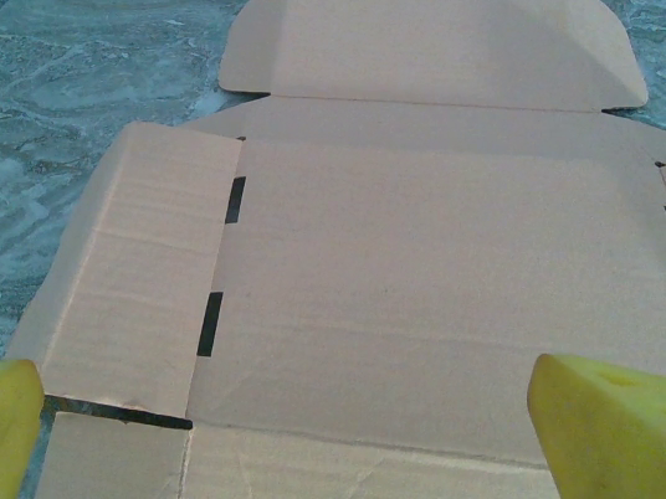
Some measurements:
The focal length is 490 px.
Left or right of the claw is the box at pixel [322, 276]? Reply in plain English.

right

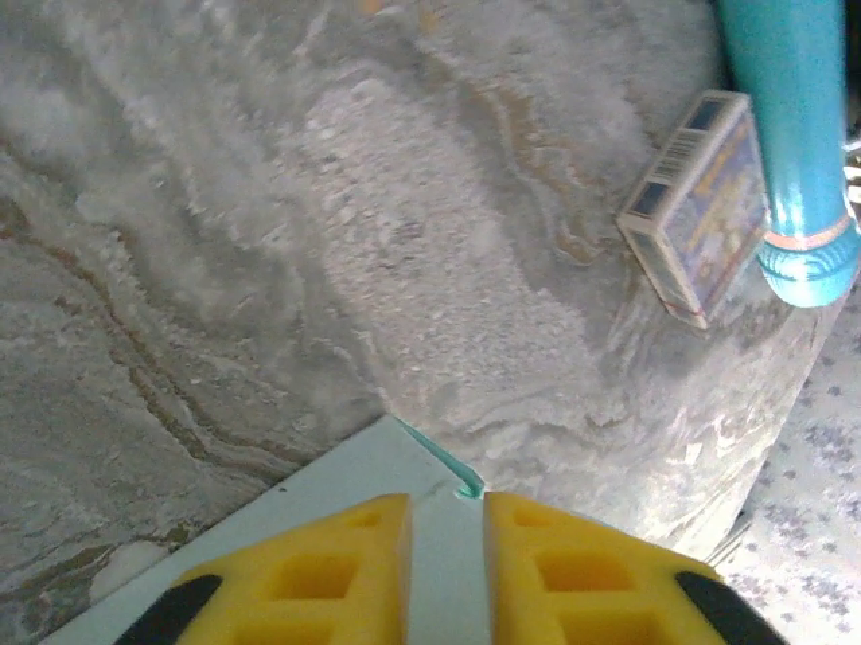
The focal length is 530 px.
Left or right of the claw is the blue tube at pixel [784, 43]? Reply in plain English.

right

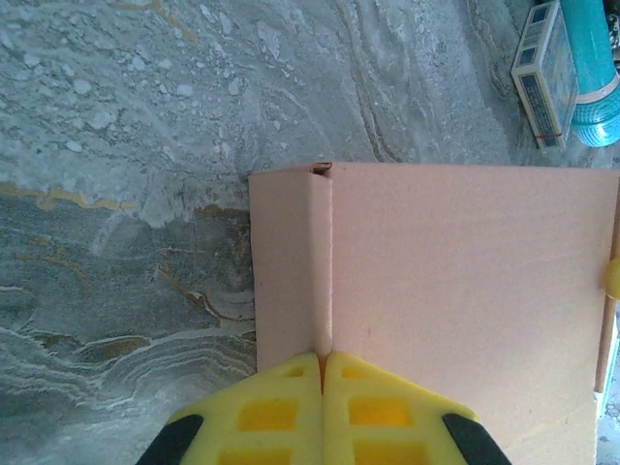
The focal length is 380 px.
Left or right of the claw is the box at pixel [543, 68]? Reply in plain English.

right

